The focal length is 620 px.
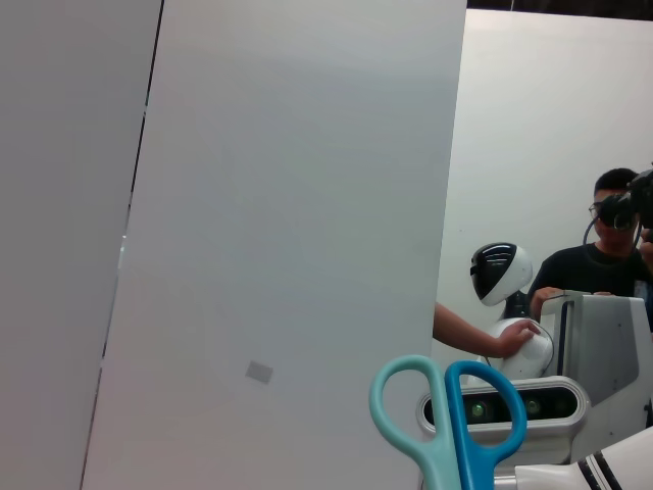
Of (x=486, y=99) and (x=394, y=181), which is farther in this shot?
(x=486, y=99)

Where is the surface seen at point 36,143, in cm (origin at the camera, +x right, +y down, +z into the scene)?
(-27.1, -10.0, 59.9)

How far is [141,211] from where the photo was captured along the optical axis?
2.607ft

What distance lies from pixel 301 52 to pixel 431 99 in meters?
0.178

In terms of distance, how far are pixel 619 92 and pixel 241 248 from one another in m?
2.715

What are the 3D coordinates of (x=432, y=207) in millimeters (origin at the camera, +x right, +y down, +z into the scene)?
(139, -50, 774)

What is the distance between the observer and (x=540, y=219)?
2.799m

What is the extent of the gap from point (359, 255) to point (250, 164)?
0.182 m

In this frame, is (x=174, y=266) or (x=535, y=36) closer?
(x=174, y=266)

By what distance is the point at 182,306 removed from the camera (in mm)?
776

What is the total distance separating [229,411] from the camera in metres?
0.757

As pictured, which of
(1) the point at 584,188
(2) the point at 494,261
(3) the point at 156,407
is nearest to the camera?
(3) the point at 156,407

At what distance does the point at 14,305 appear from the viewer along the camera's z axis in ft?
1.944

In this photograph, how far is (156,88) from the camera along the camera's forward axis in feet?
2.672

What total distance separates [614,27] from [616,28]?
1.1cm

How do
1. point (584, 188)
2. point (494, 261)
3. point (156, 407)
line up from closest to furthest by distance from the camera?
point (156, 407), point (494, 261), point (584, 188)

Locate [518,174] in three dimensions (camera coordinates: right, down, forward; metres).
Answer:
(0.902, -0.336, 2.838)

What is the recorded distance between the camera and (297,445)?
2.452 feet

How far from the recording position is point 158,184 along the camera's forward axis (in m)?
0.798

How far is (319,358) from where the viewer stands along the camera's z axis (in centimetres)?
75.8

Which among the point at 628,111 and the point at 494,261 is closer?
the point at 494,261

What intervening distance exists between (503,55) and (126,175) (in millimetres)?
2584

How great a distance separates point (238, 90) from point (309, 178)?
0.150 metres
